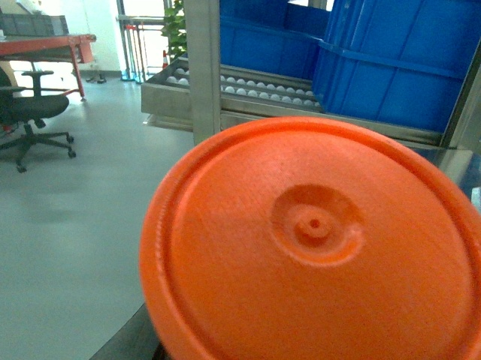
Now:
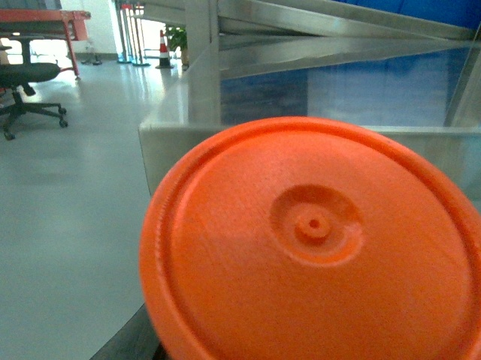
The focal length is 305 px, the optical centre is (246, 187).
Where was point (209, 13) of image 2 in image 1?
[211, 128]
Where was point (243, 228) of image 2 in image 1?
moved
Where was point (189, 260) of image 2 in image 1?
moved
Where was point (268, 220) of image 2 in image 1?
moved
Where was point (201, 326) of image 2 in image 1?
on the gripper
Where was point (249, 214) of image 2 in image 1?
moved
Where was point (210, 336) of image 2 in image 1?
on the gripper
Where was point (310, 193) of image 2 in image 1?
moved
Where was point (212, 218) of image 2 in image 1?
moved
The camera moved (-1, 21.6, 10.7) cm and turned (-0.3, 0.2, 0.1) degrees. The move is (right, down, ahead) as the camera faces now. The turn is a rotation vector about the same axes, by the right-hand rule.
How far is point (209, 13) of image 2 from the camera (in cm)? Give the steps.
In image 1: (211, 128)
Lens distortion: small
Without the rotation = (211, 128) rotated by (0.3, -0.2, -0.1) degrees = (210, 126)
Parallax in y = 126 - 13 = 113 px
Pixels from centre = 126 - 187 = -61 px
Depth = (focal length * move down - pixels from centre * move ahead) / parallax = (305 * 21.6 - (-61) * 10.7) / 113 = (6588 - (-652.7)) / 113 = 7240.7 / 113 = 64.1 cm
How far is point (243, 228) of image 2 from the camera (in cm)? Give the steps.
In image 1: it moved, so can't triangulate
Depth ~ 7.2 cm
